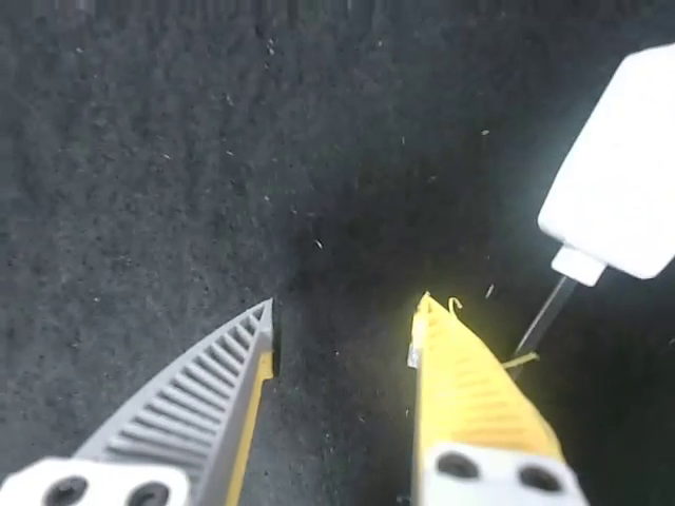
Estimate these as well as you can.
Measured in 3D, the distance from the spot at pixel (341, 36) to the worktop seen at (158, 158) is 5.7 centimeters.
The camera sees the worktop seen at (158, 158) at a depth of 12.7 centimeters.
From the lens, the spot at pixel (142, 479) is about 6.7 centimeters away.
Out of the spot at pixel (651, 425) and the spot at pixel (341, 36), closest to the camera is the spot at pixel (341, 36).
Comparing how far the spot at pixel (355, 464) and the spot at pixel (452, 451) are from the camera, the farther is the spot at pixel (355, 464).
